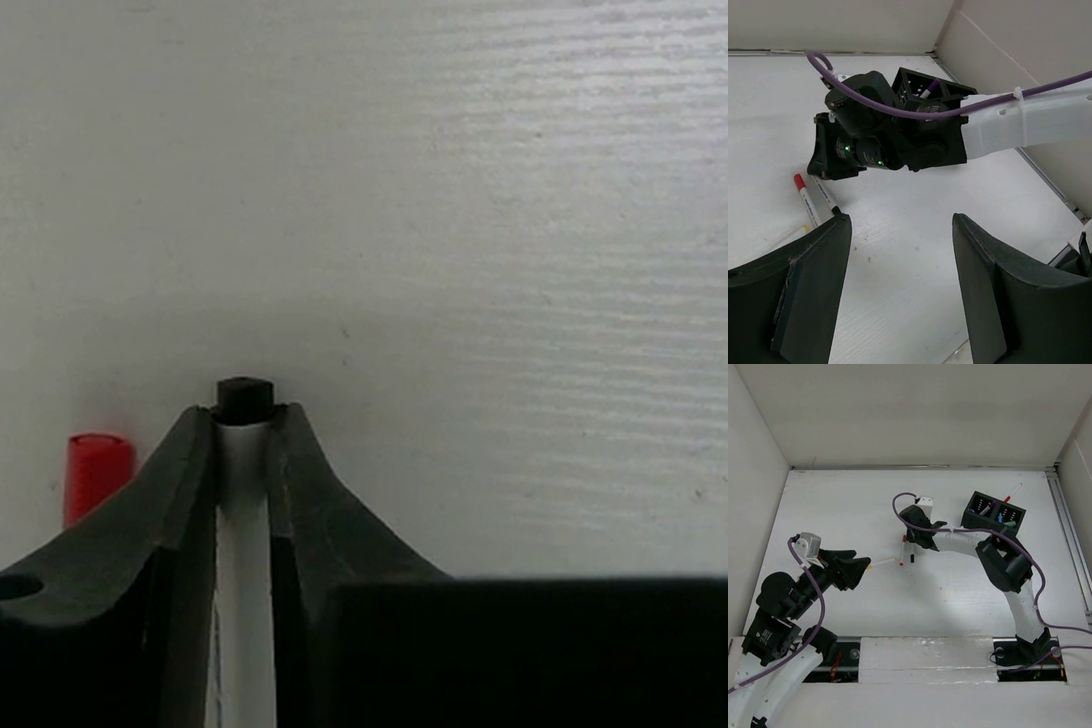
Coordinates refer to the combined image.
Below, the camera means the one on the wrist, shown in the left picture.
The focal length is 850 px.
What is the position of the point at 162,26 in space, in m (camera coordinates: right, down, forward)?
(-0.036, -0.060, 0.145)

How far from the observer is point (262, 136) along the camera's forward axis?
0.146 meters

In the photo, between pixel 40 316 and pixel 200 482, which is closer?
pixel 200 482

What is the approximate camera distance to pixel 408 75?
0.143m

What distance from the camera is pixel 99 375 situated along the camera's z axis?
0.507 feet

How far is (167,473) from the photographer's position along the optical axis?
0.107m

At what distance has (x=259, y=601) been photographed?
0.155 m

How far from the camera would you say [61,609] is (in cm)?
6.5

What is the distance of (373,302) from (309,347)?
0.014 metres

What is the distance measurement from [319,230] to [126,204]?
0.036 metres

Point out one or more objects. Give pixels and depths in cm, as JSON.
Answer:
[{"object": "red-capped pen", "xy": [97, 472], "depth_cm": 15.0}, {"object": "white pen", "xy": [241, 649], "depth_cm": 15.7}]

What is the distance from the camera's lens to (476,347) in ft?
0.485

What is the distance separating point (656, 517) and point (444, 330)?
4.7 centimetres

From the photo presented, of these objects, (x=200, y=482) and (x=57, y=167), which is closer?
(x=200, y=482)

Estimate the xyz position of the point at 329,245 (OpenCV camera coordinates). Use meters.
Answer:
(-0.006, -0.021, 0.148)

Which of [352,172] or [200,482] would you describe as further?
[352,172]

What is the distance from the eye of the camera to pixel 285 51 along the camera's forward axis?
144mm

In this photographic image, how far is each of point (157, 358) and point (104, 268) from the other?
19 millimetres
